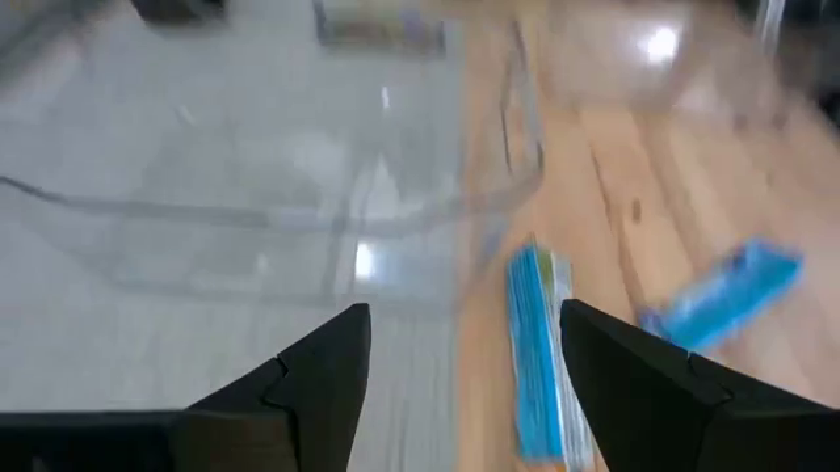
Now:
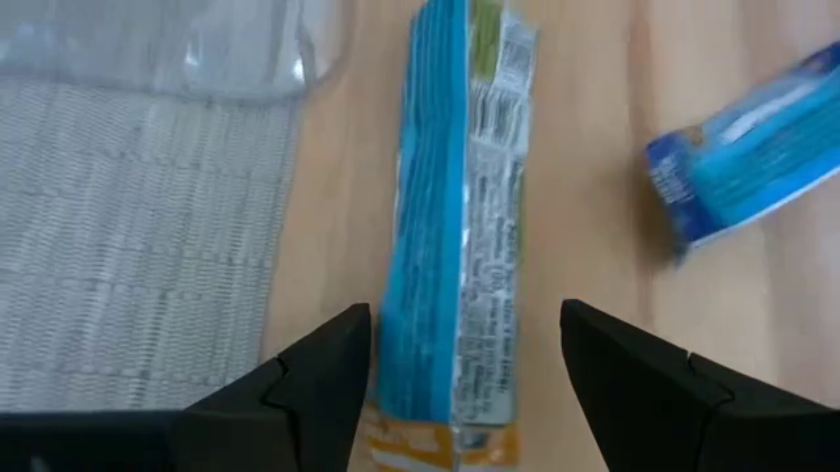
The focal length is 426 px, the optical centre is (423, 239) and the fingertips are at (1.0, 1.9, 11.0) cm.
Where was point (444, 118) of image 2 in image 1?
[533, 311]
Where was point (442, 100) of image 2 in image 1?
[530, 302]
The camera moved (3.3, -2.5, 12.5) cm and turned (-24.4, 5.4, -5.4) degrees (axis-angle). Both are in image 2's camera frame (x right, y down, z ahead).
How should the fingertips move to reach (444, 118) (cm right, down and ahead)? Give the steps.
Match in image 1: (533, 311)
Lens distortion: small
With the camera's turn undone = (533, 311) rotated by (24.4, -5.4, 5.4) degrees = (493, 135)
Shift in x = 493 - 444 = 49 px
Pixels from centre = 493 - 423 = 70 px
Depth = (focal length * move right - pixels from centre * move ahead) / shift = (426 * 3.3 - 70 * 12.5) / 49 = (1405.8 - 875) / 49 = 530.8 / 49 = 10.8 cm
Right of the camera = (x - centre x) * depth / focal length = (444 - 423) * 10.8 / 426 = 0.5 cm
Down from the camera = (y - centre y) * depth / focal length = (118 - 239) * 10.8 / 426 = -3.1 cm
From the fingertips = (right, down, depth) - fingertips = (0.5, -3.1, 10.8) - (1.0, 1.9, 11.0) = (-0.5, -5.0, -0.2) cm
Is that point where the fingertips would close? no
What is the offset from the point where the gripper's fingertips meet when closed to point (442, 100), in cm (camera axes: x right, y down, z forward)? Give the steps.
Match in image 1: (530, 302)
Lens distortion: small
With the camera's turn undone = (530, 302) rotated by (24.4, -5.4, 5.4) degrees = (492, 126)
Shift in x = 492 - 442 = 50 px
Pixels from centre = 492 - 423 = 69 px
Depth = (focal length * move right - pixels from centre * move ahead) / shift = (426 * 3.3 - 69 * 12.5) / 50 = (1405.8 - 862.5) / 50 = 543.3 / 50 = 10.9 cm
Right of the camera = (x - centre x) * depth / focal length = (442 - 423) * 10.9 / 426 = 0.5 cm
Down from the camera = (y - centre y) * depth / focal length = (100 - 239) * 10.9 / 426 = -3.6 cm
From the fingertips = (right, down, depth) - fingertips = (0.5, -3.6, 10.9) - (1.0, 1.9, 11.0) = (-0.5, -5.5, -0.1) cm
Is that point where the fingertips would close? no
